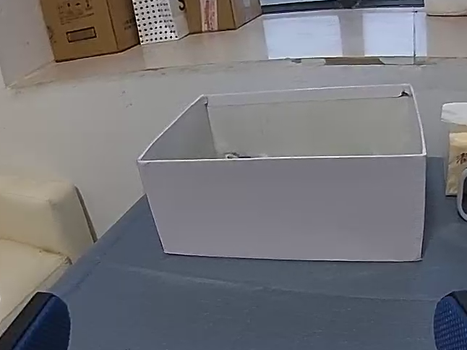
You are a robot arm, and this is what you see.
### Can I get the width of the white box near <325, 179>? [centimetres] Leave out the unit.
27.7

